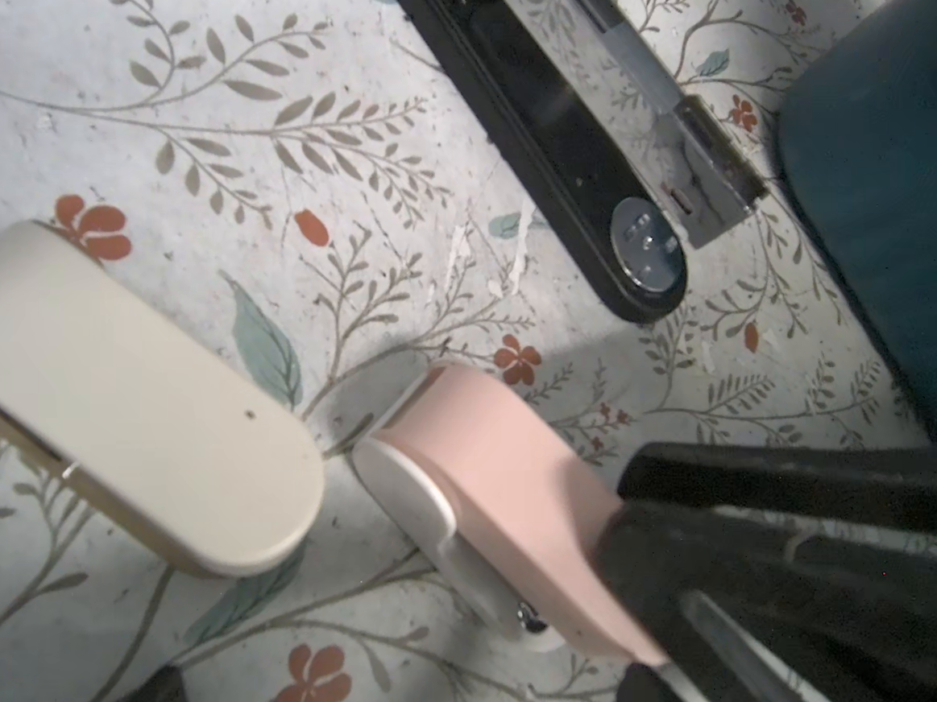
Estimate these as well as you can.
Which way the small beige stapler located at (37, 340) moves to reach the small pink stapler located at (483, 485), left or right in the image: right.
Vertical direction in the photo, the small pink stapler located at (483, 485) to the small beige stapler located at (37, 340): up.
